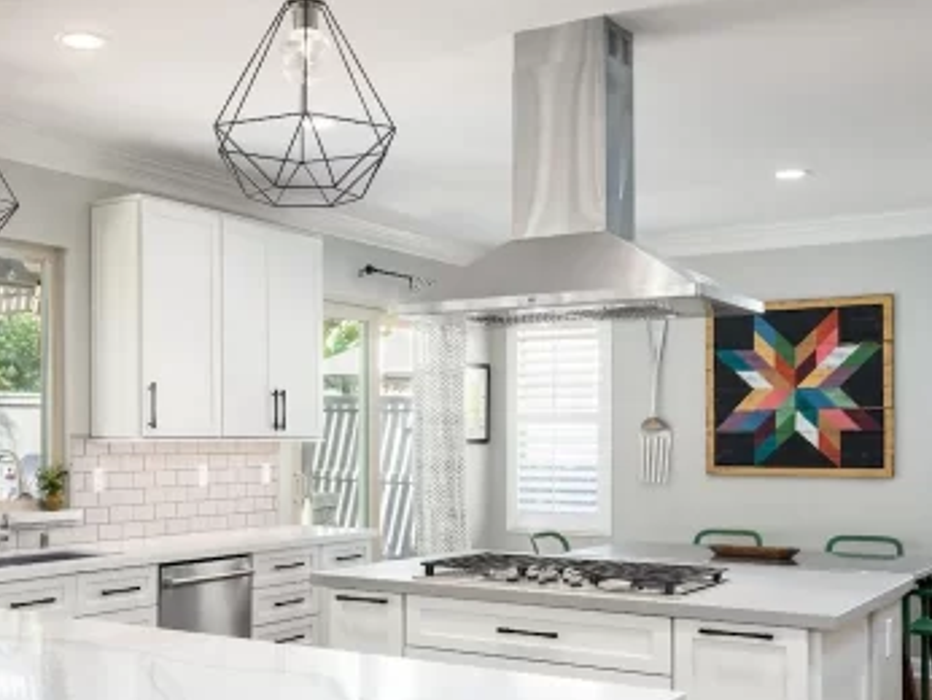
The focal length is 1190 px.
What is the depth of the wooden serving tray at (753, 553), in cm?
457.4
